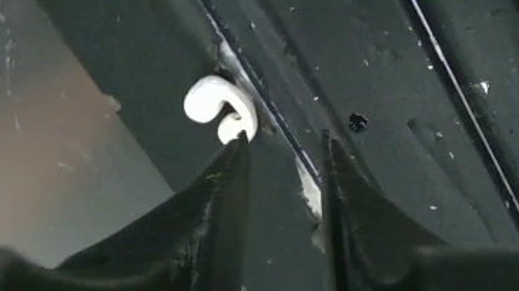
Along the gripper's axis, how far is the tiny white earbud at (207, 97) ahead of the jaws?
Approximately 4.1 cm.
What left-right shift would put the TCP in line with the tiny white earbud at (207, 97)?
Left 2.9 cm.
